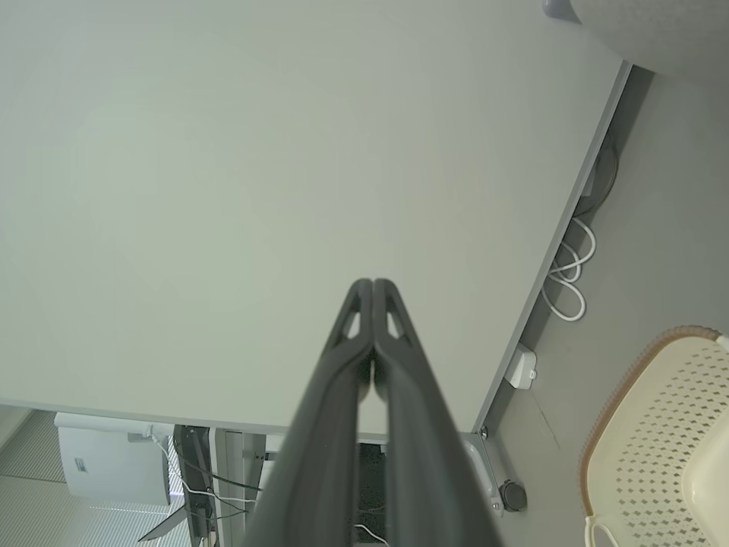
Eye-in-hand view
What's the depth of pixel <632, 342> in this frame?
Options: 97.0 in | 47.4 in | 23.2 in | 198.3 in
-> 23.2 in
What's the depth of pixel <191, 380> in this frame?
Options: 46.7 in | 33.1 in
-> 33.1 in
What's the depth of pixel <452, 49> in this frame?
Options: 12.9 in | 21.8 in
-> 21.8 in
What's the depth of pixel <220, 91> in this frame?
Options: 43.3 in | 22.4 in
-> 22.4 in
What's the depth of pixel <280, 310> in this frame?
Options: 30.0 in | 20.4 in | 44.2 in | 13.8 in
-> 30.0 in
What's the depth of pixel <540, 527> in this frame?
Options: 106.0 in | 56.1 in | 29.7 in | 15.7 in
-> 29.7 in
